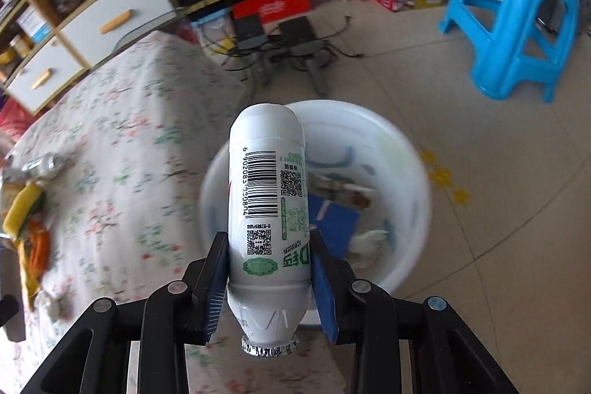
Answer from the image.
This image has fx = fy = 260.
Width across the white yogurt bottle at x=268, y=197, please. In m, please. Something like 0.035 meters.
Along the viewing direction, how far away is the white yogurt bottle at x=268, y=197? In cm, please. That's 10.5 centimeters.
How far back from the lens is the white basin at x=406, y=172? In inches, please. 7.3 inches, roughly.
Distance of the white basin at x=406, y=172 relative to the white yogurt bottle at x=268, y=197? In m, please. Somewhere around 0.138 meters.
